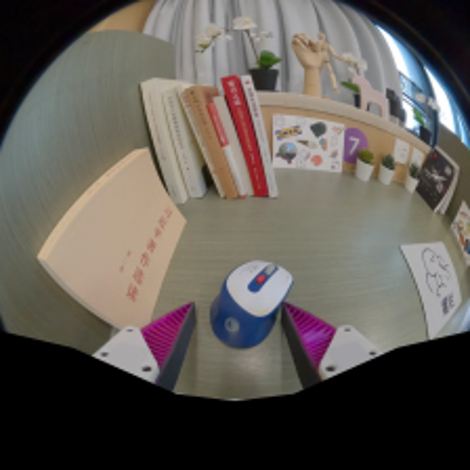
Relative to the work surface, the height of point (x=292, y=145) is 6 centimeters.
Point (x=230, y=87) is 22 centimeters above the work surface.
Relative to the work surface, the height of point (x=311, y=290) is 0 centimeters.
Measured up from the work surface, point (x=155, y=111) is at 20 centimeters.
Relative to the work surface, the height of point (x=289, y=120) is 13 centimeters.
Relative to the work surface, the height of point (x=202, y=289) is 0 centimeters.
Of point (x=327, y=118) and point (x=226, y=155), point (x=327, y=118) is higher.
